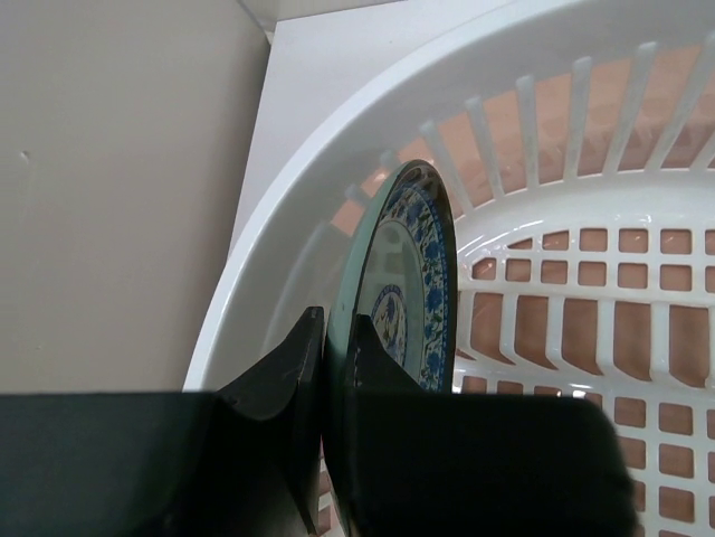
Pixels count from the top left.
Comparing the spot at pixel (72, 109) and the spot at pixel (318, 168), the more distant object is the spot at pixel (72, 109).
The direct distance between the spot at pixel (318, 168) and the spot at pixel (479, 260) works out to one hundred fifty-five millimetres.
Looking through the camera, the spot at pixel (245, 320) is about one hundred ninety-one millimetres away.
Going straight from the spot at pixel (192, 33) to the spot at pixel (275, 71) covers seventy-eight millimetres.
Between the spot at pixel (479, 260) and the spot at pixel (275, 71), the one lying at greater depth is the spot at pixel (275, 71).
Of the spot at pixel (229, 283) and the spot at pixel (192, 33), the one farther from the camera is the spot at pixel (192, 33).
